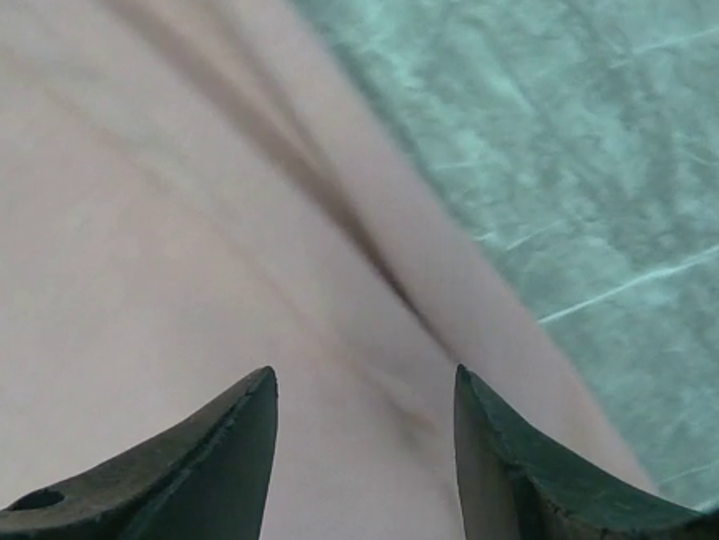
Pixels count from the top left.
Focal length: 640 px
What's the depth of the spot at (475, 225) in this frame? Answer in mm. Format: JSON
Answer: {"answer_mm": 210}
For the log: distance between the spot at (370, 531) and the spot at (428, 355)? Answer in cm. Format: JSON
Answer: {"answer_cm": 7.5}
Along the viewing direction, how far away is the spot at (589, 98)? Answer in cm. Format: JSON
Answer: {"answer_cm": 20.4}
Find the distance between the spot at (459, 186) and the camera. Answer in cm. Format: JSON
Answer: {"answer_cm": 20.6}
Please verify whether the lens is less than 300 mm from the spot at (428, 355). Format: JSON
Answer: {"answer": true}
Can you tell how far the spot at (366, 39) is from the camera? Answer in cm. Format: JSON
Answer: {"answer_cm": 18.8}
